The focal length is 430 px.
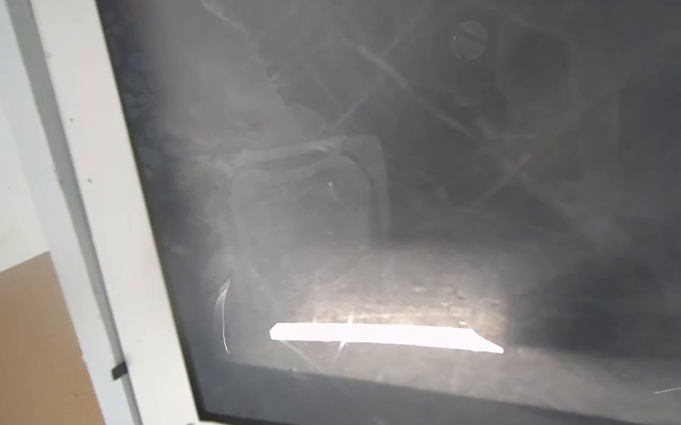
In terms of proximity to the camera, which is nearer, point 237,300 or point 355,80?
point 355,80

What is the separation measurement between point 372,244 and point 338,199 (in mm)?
16

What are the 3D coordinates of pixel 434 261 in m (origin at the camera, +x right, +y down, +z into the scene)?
(0.026, 0.013, 0.120)

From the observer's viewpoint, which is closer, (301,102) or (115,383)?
(301,102)

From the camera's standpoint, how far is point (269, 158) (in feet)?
0.433

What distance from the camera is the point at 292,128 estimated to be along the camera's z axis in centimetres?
12.6

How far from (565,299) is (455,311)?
0.028m

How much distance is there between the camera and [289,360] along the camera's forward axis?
0.151 meters

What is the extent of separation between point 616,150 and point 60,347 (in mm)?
240

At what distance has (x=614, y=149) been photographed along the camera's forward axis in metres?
0.096

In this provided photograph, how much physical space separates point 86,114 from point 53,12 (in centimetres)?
2.9

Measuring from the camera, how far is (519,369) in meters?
0.119

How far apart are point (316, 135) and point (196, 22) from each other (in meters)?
0.049

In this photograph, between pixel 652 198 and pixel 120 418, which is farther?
pixel 120 418

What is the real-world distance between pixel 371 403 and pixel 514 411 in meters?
0.043

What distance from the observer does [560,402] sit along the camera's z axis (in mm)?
116

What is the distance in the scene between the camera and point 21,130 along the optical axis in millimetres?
142

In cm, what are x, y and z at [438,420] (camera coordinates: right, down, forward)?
(3.0, 6.0, 13.3)

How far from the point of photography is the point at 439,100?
0.355 ft

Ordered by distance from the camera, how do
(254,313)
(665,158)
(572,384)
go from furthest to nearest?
1. (254,313)
2. (572,384)
3. (665,158)

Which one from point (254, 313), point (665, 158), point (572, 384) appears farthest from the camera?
point (254, 313)

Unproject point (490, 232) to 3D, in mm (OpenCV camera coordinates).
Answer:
(39, 5, 112)

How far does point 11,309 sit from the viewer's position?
219 millimetres
